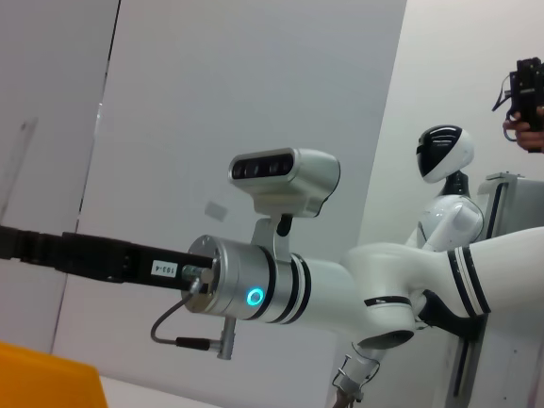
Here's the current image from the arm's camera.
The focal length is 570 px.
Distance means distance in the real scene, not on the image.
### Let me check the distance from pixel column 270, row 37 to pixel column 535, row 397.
Approx. 1.65 metres

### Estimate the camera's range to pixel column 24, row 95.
Approx. 0.66 metres

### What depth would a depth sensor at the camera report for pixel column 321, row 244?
Approx. 0.80 metres

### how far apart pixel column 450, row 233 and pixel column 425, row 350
Approx. 0.69 metres

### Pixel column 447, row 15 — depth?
Approx. 2.70 metres

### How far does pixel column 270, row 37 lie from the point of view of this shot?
Approx. 0.81 metres

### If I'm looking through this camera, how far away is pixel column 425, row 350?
Approx. 2.34 metres

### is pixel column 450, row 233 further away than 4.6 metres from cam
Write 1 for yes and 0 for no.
0

